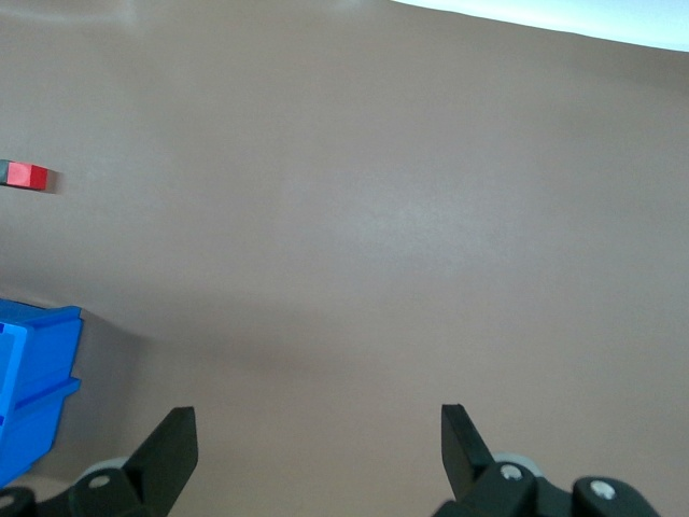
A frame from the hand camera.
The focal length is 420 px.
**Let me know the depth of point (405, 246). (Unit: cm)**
Point (405, 246) sits about 67.7cm away.

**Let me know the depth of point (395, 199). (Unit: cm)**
Point (395, 199) sits about 67.6cm away.

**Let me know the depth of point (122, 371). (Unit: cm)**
Point (122, 371) sits about 68.4cm away.

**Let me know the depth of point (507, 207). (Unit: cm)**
Point (507, 207) sits about 67.4cm away.

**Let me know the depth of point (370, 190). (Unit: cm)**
Point (370, 190) sits about 67.6cm away.

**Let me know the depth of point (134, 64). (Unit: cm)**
Point (134, 64) sits about 67.9cm away.

